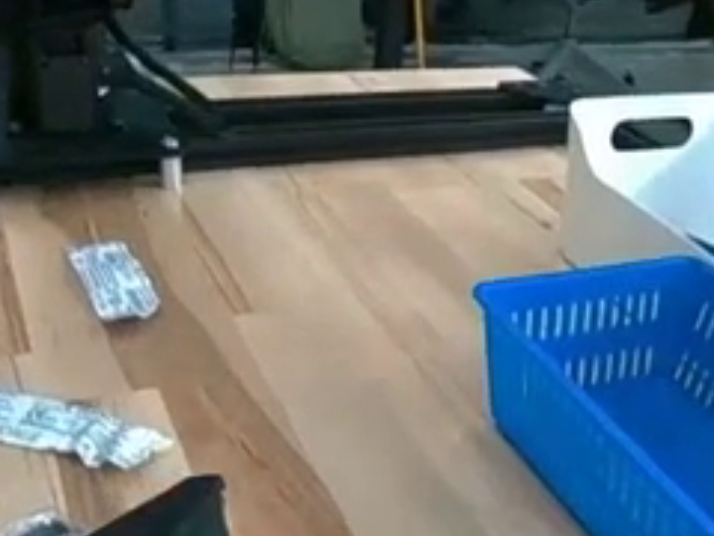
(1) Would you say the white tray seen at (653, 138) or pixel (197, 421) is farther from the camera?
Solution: My answer is the white tray seen at (653, 138).
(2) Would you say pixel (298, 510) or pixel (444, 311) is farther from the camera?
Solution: My answer is pixel (444, 311).
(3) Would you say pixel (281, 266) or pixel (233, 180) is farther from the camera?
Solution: My answer is pixel (233, 180).
